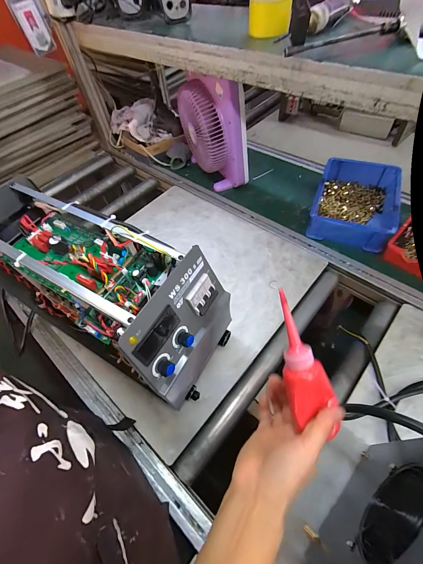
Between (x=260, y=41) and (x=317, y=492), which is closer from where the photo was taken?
(x=317, y=492)

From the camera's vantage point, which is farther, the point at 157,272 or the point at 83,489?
the point at 157,272

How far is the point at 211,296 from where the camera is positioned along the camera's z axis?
421 mm

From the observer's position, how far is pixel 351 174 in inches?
33.32

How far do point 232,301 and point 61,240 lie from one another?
1.330ft

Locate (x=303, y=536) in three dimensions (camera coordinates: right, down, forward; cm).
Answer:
(14.5, 40.0, 41.3)

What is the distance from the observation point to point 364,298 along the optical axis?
2.341 feet

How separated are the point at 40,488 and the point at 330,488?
0.457 meters

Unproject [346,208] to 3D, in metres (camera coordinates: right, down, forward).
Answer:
(0.414, -0.225, 0.803)

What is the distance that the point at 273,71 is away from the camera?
0.530 meters

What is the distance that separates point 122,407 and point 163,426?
0.096 m

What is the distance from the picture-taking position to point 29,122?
94.7cm

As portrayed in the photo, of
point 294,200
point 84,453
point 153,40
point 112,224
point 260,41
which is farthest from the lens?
point 294,200

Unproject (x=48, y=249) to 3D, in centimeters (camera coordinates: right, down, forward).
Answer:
(-28.5, -5.7, 46.1)

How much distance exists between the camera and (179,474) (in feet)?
1.578

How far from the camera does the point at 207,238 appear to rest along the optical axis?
2.605ft

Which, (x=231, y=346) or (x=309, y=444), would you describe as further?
(x=231, y=346)

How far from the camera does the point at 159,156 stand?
1.043 meters

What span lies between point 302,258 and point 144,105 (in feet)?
2.749

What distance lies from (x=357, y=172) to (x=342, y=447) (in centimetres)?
77.6

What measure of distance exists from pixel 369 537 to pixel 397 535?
39 mm

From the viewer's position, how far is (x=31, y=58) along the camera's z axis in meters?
1.024

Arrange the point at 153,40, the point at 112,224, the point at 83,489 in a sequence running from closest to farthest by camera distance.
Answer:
the point at 83,489
the point at 112,224
the point at 153,40
